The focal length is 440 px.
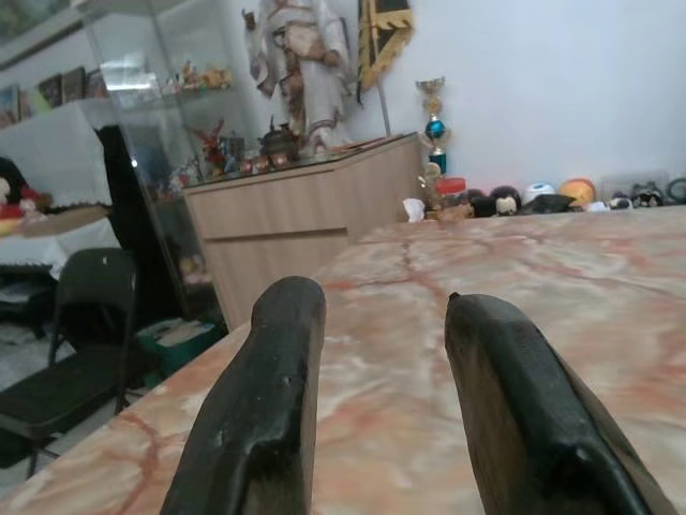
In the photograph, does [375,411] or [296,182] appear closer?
[375,411]

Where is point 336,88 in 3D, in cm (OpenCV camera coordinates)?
(-2.0, -55.3, 141.8)

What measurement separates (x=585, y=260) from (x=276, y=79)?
1182 millimetres

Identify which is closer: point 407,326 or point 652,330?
point 652,330

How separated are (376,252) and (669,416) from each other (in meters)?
0.598

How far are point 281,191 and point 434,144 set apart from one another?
24.47 inches

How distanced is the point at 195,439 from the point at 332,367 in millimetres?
456

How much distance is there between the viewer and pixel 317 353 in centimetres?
8.6

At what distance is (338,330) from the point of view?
0.591m

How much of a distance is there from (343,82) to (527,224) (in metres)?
0.878

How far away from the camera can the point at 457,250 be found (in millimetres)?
800

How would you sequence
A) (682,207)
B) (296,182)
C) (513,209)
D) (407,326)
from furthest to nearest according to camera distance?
1. (513,209)
2. (296,182)
3. (682,207)
4. (407,326)

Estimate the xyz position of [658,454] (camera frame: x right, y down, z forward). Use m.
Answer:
(0.225, 0.139, 0.304)

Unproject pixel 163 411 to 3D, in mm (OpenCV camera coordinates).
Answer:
(-202, 174, 488)

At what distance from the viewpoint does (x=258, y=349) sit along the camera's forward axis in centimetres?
7.2

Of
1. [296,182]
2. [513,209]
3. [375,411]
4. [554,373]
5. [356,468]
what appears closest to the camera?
[554,373]

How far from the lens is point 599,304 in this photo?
1.683 ft

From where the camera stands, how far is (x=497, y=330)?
0.261 ft

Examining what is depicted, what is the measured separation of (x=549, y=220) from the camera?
86.1cm

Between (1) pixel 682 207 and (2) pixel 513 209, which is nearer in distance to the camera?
(1) pixel 682 207

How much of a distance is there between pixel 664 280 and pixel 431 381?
34.2 cm

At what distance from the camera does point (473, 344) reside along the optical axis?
0.277ft

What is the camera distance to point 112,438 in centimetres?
46.1
